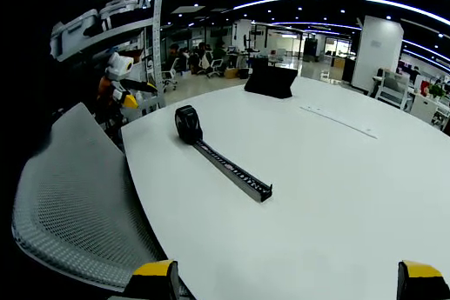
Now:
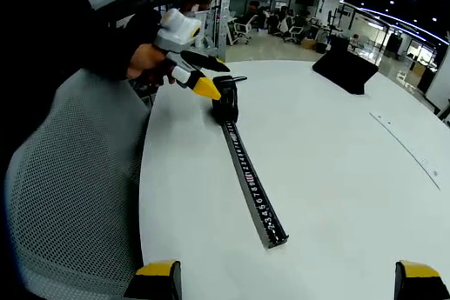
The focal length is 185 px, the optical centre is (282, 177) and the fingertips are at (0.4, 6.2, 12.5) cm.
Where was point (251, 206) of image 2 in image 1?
[237, 182]
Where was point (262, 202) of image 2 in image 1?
[244, 176]
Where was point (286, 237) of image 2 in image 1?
[271, 189]
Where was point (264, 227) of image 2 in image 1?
[253, 188]
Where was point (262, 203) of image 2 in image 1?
[245, 177]
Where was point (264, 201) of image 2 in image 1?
[245, 175]
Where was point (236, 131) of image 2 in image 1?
[205, 144]
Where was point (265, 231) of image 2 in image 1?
[254, 191]
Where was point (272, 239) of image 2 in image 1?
[262, 194]
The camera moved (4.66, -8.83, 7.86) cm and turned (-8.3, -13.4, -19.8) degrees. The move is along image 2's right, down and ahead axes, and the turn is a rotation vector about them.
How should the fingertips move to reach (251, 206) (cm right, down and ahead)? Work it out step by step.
In image 1: (237, 182)
Lens distortion: small
Corrected for the turn = (237, 182) rotated by (8.3, 13.4, 19.8) degrees = (286, 148)
Shift in y = 148 - 206 = -58 px
Pixels from centre = 148 - 177 = -29 px
Depth = (focal length · move down - pixels from centre · move ahead) / shift = (185 · (-8.83) - (-29) · 7.86) / (-58) = (-1633.55 - (-227.94)) / (-58) = -1405.61 / (-58) = 24.2 cm
Right of the camera = (x - centre x) · depth / focal length = (251 - 282) · 24.2 / 185 = -4.1 cm
Down from the camera = (y - centre y) · depth / focal length = (206 - 177) · 24.2 / 185 = 3.8 cm
Offset = (right, down, depth) - fingertips = (-4.1, 3.8, 24.2) - (0.4, 6.2, 12.5) = (-4.5, -2.4, 11.7) cm
Is that point where the fingertips would close? no
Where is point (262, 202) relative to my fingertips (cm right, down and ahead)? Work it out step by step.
In image 1: (244, 176)
Lens distortion: small
Corrected for the turn = (244, 176) rotated by (8.3, 13.4, 19.8) degrees = (294, 144)
Shift in y = 144 - 202 = -58 px
Pixels from centre = 144 - 177 = -33 px
Depth = (focal length · move down - pixels from centre · move ahead) / shift = (185 · (-8.83) - (-33) · 7.86) / (-58) = (-1633.55 - (-259.38)) / (-58) = -1374.17 / (-58) = 23.7 cm
Right of the camera = (x - centre x) · depth / focal length = (262 - 282) · 23.7 / 185 = -2.6 cm
Down from the camera = (y - centre y) · depth / focal length = (202 - 177) · 23.7 / 185 = 3.2 cm
Offset = (right, down, depth) - fingertips = (-2.6, 3.2, 23.7) - (0.4, 6.2, 12.5) = (-3.0, -3.0, 11.2) cm
Is that point where the fingertips would close? no
